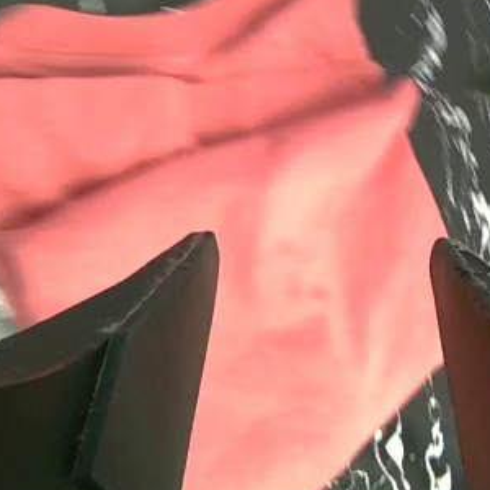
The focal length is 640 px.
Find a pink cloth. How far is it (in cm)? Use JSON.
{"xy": [89, 139], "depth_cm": 27.1}
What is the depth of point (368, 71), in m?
0.406
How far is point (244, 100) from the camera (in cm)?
33.8
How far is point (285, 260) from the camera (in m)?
0.320
